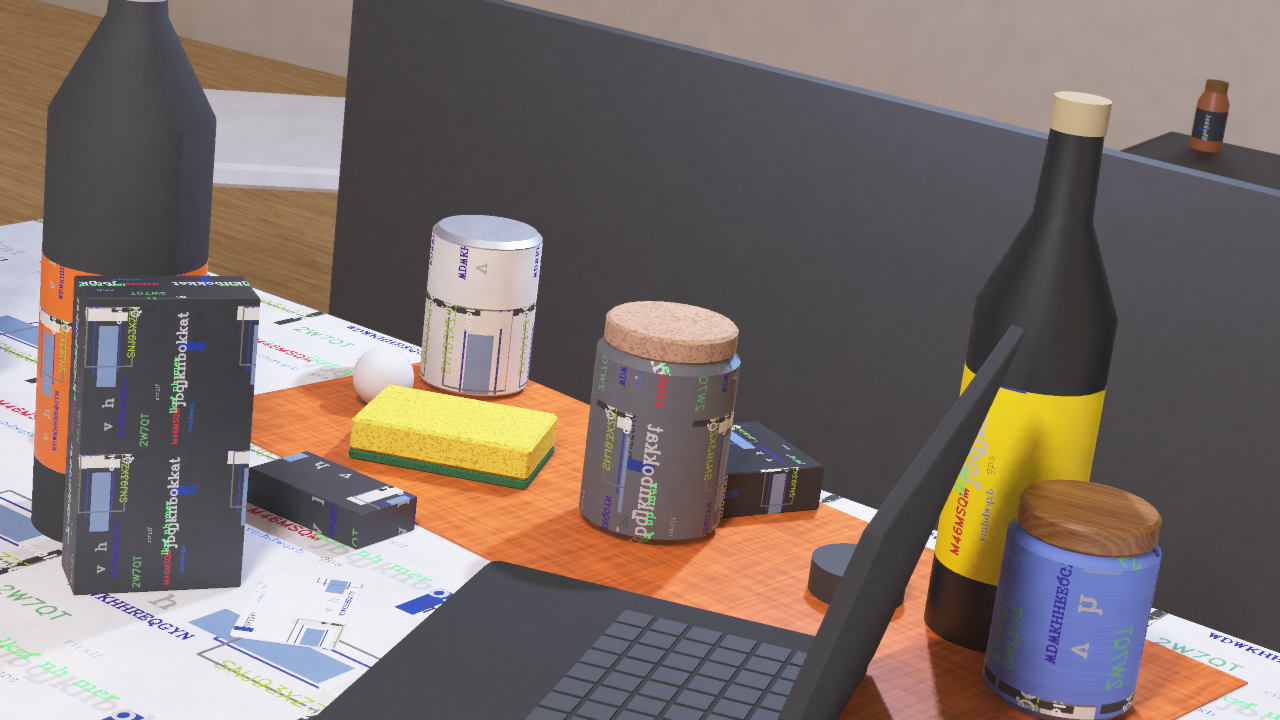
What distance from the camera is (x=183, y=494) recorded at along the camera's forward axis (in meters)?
1.245

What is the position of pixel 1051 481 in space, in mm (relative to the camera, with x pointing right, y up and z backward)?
(215, -64, -1253)

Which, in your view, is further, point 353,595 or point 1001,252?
point 1001,252

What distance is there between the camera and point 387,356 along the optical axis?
155.1cm

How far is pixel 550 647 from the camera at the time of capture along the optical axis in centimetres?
121.6

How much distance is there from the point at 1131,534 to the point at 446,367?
55.5cm

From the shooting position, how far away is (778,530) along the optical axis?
1440 millimetres

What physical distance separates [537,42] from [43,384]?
0.824 m

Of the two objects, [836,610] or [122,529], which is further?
[122,529]

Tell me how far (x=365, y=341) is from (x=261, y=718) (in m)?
0.595

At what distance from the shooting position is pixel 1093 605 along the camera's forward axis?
1.201 m

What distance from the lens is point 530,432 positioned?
147.5 centimetres

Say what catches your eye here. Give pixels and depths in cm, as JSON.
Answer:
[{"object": "can", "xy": [480, 306], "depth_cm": 158.1}, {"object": "bottle", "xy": [1041, 374], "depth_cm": 125.2}]

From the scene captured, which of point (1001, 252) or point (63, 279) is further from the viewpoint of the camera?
point (1001, 252)

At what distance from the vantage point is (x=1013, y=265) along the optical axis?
126.0 centimetres

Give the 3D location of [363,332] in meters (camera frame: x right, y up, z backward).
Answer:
(-0.198, 0.020, -1.720)

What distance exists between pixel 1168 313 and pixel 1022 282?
50.8 cm

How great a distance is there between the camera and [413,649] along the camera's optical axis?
1.195 meters
